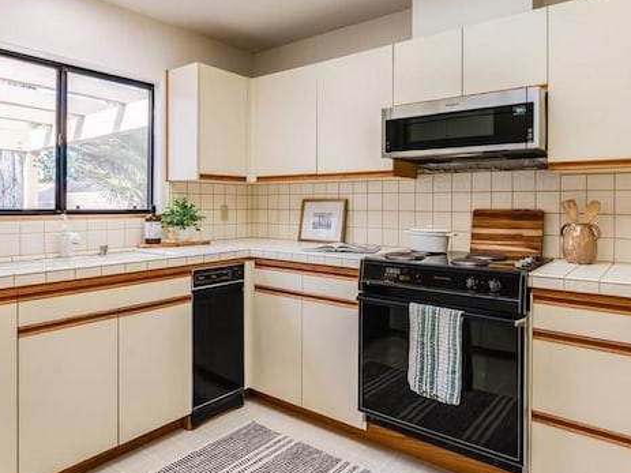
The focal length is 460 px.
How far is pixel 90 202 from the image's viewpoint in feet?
9.03

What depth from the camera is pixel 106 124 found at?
9.37ft

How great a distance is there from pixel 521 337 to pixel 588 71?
1129mm

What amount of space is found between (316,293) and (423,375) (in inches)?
27.5

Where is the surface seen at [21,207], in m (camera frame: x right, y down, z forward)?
(-1.57, -0.16, 2.46)

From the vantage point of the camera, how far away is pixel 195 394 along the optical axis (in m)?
2.50

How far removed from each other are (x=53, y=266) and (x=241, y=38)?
214 centimetres

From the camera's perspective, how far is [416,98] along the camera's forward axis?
2371 millimetres

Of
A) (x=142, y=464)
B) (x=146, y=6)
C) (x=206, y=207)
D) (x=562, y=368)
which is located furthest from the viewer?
(x=206, y=207)

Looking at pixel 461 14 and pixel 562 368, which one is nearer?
pixel 562 368

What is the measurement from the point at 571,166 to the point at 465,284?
0.69 m

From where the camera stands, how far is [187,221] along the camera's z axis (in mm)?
2893

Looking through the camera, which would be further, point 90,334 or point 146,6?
point 146,6

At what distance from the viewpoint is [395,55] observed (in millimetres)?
2428

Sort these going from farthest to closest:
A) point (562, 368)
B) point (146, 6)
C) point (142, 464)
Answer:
1. point (146, 6)
2. point (142, 464)
3. point (562, 368)

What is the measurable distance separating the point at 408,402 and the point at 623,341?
0.93 meters

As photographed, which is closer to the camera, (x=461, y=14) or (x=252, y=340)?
(x=461, y=14)

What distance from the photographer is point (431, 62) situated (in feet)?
7.56

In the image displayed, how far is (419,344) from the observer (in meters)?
2.07

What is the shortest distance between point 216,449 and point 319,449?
0.51 meters

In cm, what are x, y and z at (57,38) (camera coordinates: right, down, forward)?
(-140, -108, 246)

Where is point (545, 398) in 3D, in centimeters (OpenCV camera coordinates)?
(90, 63, 184)

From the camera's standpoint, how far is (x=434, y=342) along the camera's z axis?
2029 mm
